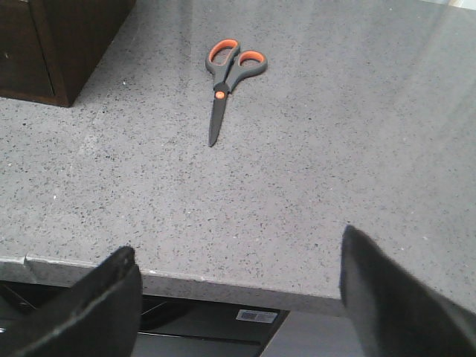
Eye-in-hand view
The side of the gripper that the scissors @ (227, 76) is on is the left.
